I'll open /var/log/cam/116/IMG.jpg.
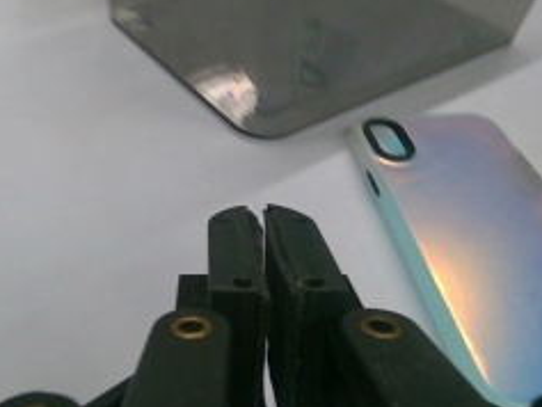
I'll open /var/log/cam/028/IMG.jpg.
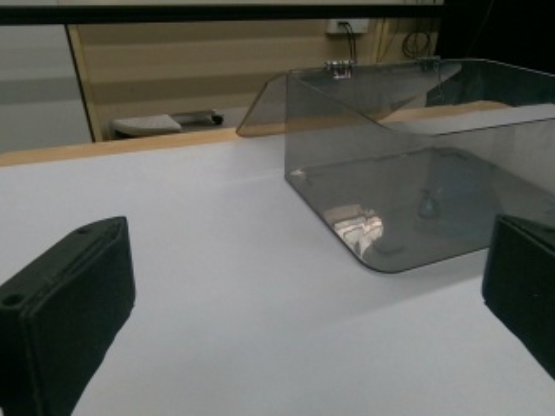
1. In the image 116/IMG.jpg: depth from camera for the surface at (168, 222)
7.8 inches
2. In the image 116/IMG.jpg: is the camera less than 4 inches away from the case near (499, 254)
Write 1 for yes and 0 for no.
0
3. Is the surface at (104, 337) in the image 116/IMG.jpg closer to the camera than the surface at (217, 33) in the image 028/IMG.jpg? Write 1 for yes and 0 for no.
1
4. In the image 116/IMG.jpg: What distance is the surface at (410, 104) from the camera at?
11.1 inches
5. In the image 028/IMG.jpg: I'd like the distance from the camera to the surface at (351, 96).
14.3 inches
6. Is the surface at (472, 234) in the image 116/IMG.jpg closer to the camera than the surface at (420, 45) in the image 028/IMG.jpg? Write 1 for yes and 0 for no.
1
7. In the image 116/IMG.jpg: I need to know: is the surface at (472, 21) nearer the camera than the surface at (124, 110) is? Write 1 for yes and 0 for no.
0
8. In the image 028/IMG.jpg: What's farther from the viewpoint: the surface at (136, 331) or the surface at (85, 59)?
The surface at (85, 59)
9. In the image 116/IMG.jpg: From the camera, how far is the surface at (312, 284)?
3.1 inches
